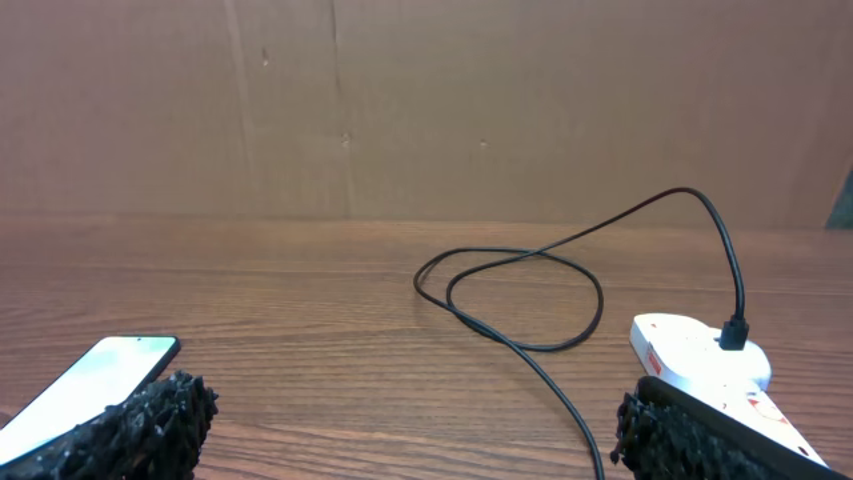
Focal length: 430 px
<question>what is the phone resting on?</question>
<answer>it's resting on a brown wooden surface.</answer>
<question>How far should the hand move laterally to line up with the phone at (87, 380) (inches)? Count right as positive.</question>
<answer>-10.7</answer>
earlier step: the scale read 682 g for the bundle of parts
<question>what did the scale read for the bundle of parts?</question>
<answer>it read 682 g.</answer>
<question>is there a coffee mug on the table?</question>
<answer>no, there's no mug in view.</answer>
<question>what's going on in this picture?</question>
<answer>a wooden surface holds a phone on the left and a white power strip on the right with a black cable plugged in, and two dark, rough gripper fingers show at the bottom.</answer>
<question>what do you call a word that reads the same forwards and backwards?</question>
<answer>it's called a palindrome.</answer>
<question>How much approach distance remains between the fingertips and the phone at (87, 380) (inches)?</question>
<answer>7.5</answer>
